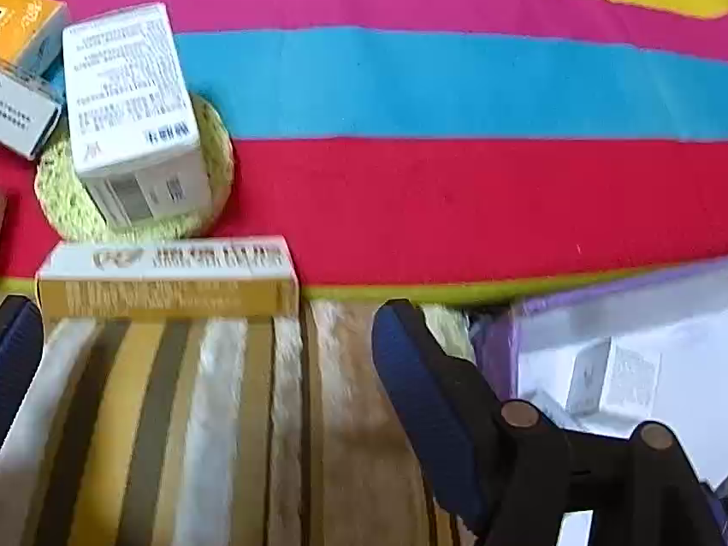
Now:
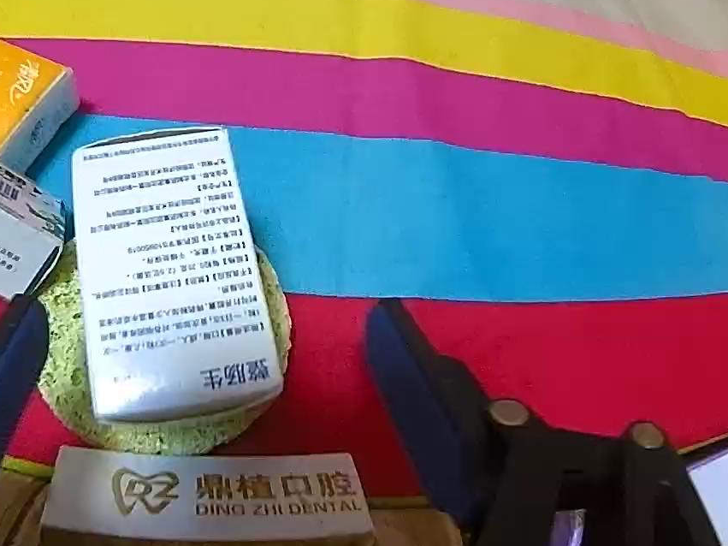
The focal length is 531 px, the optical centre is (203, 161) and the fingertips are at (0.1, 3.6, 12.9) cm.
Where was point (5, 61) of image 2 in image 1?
[17, 4]
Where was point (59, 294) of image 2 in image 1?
[61, 148]
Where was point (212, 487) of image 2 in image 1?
[168, 253]
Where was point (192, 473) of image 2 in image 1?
[155, 247]
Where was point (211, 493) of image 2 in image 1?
[167, 255]
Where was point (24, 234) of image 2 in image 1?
[34, 100]
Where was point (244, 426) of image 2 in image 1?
[198, 222]
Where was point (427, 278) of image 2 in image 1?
[349, 124]
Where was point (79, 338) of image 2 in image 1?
[75, 174]
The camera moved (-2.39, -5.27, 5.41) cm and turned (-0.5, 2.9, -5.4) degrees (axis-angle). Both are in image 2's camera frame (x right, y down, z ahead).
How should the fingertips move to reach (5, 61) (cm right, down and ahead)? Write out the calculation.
In image 1: (17, 4)
Lens distortion: too large to triangulate
Estimated depth ≈ 18.5 cm
Right of the camera ≈ -7.4 cm
Down from the camera ≈ -3.7 cm
From the fingertips = (right, down, depth) − fingertips = (-7.4, -3.7, 18.5) − (0.1, 3.6, 12.9) = (-7.5, -7.3, 5.6) cm
Between the fingers? no
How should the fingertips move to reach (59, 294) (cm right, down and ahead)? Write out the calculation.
In image 1: (61, 148)
Lens distortion: small
Corrected for the turn = (61, 148) rotated by (0.5, -2.9, 5.4) degrees = (34, 128)
Disparity in y = 128 − 294 = -166 px
Pixels from centre = 128 − 161 = -33 px
Depth = (focal length × move down − pixels from centre × move ahead) ÷ disparity = (531 × (-5.27) − (-33) × 5.41) ÷ (-166) = (-2798.37 − (-178.53)) ÷ (-166) = -2619.84 ÷ (-166) = 15.8 cm
Right of the camera ≈ -4.5 cm
Down from the camera ≈ 4.2 cm
From the fingertips = (right, down, depth) − fingertips = (-4.5, 4.2, 15.8) − (0.1, 3.6, 12.9) = (-4.6, 0.6, 2.9) cm
Between the fingers? no
